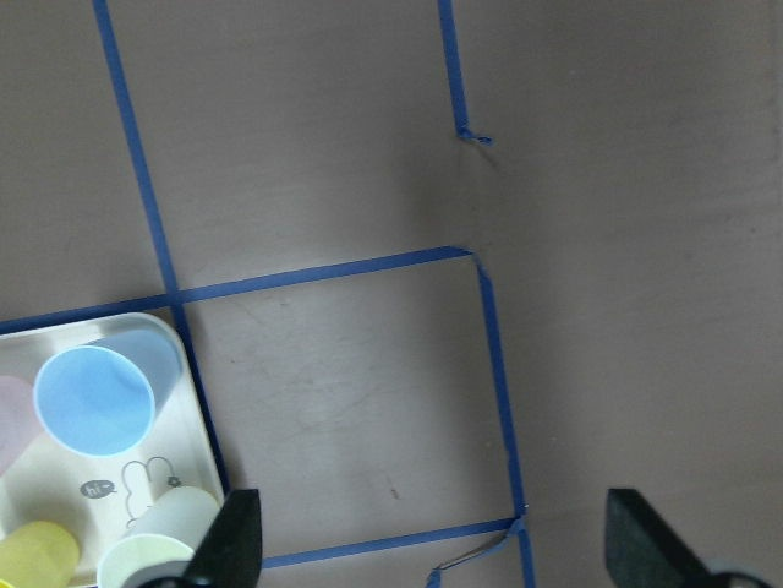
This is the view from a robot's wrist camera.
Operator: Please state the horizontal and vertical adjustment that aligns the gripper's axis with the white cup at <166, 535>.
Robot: left 17.0 centimeters, down 13.2 centimeters
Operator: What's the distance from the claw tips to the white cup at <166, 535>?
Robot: 30.3 centimeters
